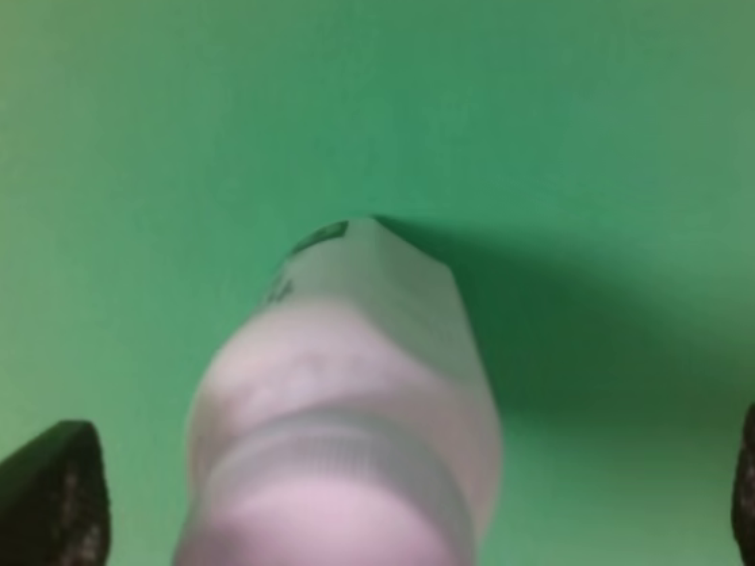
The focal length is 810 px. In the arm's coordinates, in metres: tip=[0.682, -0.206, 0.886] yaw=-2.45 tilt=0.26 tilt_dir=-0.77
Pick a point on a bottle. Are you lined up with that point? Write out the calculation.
Bottle: at (359, 390)
Going straight down, the gripper lands at: (413, 455)
Offset right in the image ≈ -0.008 m
Offset up in the image ≈ 0.009 m
Image right, in the arm's axes = (cos(yaw), sin(yaw)) = (cos(-2.45), sin(-2.45)) = (-0.770, -0.638)
Image up, in the arm's axes = (-sin(yaw), cos(yaw)) = (0.638, -0.770)
Move = offset right × image right + offset up × image up = -0.008 × (-0.770, -0.638) + 0.009 × (0.638, -0.770) = (0.012, -0.002) m
New position = tip + move = (0.682, -0.206) + (0.012, -0.002) = (0.694, -0.208) m
Distance to move = √(0.012² + (-0.002)²) = 0.012 m
Lined up (within 0.02 m)? 0.012 < 0.02, so yes
